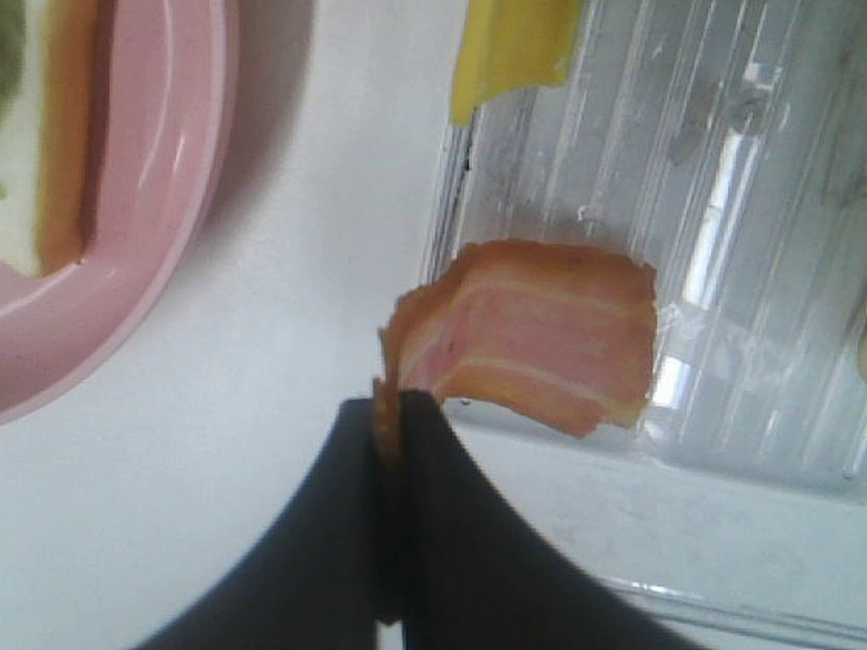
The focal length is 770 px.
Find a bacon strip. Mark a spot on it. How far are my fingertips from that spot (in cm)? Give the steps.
Where the fingertips would meet: pixel (405, 510), depth: about 11.6 cm
Bacon strip: pixel (539, 329), depth: about 18.7 cm
Forward = object depth - fingertip depth = 18.7 - 11.6 = 7.1 cm
Right of the fingertips: about 3.5 cm
Down from the fingertips: about -2.0 cm
Distance = sqrt(forward^2 + right^2 + down^2) = sqrt(7.1^2 + 3.5^2 + (-2.0)^2) = 8.2 cm
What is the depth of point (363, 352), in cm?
20.8
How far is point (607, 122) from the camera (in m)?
0.183
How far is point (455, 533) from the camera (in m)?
0.079
